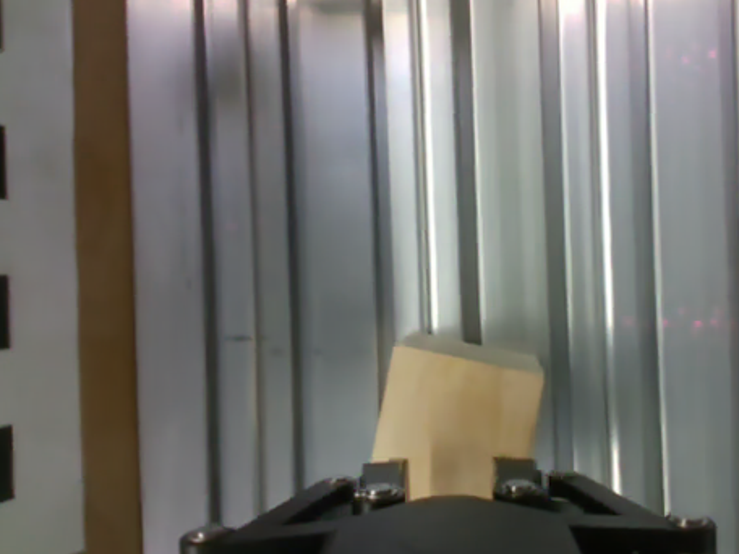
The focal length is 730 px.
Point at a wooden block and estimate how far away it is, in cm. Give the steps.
Position in the image: (465, 387)
Edges: (381, 410), (533, 440)
Size in the image = √((533 − 381)² + (440 − 410)²) = 155 px
Physical size ≈ 5.8 cm
Distance from the camera = focal length × physical size ÷ size in the image = 730 × 5.8 ÷ 155 = 27.3 cm
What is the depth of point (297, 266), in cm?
33.8
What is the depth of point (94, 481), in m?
0.32
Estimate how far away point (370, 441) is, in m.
0.34
